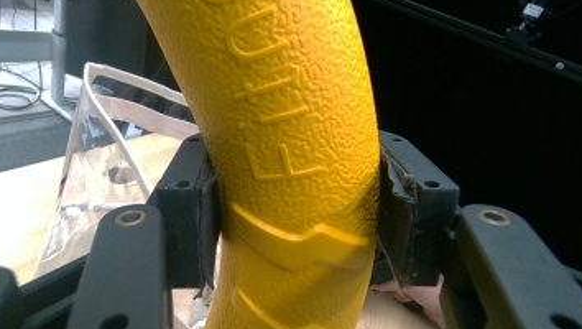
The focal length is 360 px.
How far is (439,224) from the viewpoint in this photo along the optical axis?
0.271 feet

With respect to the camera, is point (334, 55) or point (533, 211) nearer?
point (334, 55)

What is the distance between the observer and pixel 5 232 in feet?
1.288

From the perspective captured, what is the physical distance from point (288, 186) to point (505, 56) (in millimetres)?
1247

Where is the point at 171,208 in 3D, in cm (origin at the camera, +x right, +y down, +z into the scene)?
(-2.6, 1.0, 7.7)

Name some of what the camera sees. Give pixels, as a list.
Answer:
- ring (291,132)

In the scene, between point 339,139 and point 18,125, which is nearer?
point 339,139

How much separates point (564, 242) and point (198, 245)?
144.8 cm

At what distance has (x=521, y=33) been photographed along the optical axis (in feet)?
3.491

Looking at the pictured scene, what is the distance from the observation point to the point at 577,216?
3.787 ft

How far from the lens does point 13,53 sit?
1597 mm

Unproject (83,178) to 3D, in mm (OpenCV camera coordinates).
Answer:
(-273, 18, 450)

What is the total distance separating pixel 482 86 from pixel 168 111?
1062 mm

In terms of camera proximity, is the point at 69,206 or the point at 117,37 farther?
the point at 117,37

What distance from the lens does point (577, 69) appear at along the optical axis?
1034 mm

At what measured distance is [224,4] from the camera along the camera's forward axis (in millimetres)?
71

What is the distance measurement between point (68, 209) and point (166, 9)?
0.469m

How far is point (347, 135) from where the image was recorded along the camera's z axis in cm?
8.4
